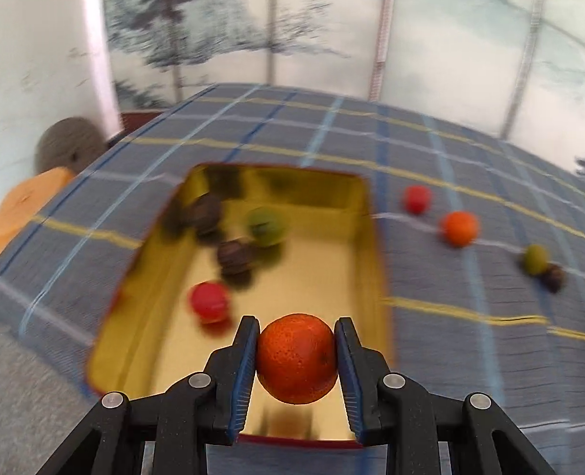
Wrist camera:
The spot at x=291, y=47 — depth in millimeters?
983
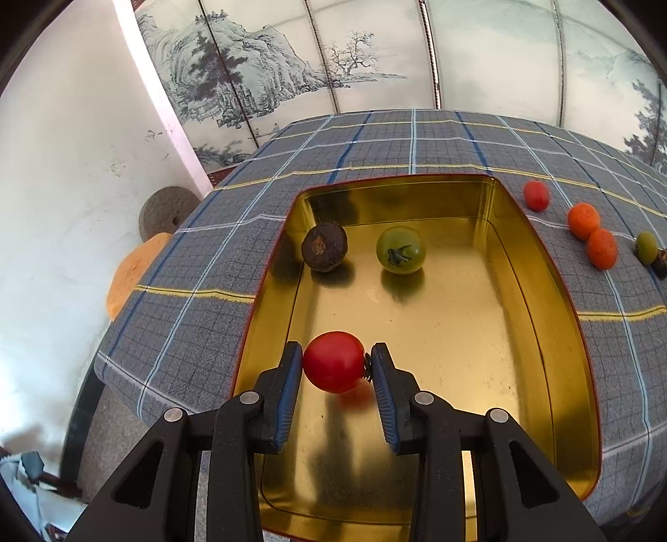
The spot at x=450, y=415 — depth in millimeters?
64
